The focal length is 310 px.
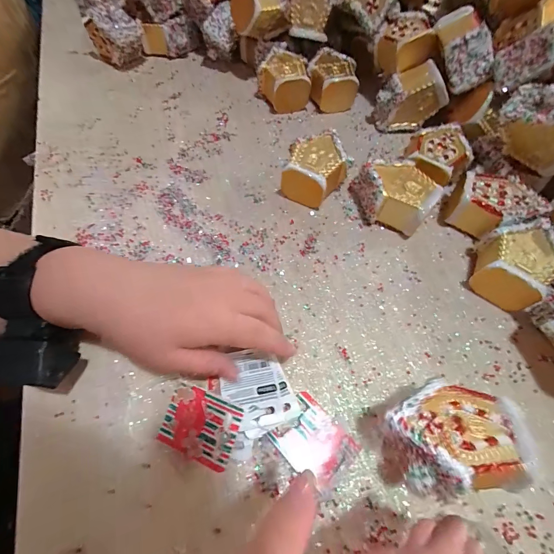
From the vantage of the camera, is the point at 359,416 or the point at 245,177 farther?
the point at 245,177

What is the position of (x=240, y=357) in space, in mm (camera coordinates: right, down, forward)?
(-29, 65, 258)

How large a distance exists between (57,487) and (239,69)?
541 mm

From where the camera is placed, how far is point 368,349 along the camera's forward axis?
27.7 centimetres

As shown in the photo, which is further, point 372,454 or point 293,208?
point 293,208

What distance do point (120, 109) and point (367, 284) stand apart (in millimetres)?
400

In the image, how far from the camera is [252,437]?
0.768ft

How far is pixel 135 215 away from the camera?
337 millimetres

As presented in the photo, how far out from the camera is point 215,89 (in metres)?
0.457

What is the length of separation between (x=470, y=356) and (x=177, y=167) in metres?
0.363

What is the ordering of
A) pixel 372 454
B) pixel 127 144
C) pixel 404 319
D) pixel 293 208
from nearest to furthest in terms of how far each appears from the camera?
pixel 372 454 → pixel 404 319 → pixel 293 208 → pixel 127 144

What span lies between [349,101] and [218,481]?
45.1cm

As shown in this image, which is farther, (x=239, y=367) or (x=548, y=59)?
(x=548, y=59)

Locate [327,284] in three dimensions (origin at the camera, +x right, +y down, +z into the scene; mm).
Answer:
(49, 7, 305)

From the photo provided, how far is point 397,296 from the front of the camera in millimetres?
301

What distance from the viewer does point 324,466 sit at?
230 mm

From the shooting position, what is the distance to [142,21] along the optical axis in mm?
460

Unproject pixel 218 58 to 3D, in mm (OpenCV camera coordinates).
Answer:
(-89, -335, 470)

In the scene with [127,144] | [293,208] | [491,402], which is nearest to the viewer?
[491,402]

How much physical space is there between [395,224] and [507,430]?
0.196 metres

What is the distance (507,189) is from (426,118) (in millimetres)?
153

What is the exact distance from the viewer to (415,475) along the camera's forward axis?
0.644 feet

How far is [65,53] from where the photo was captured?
49.7cm
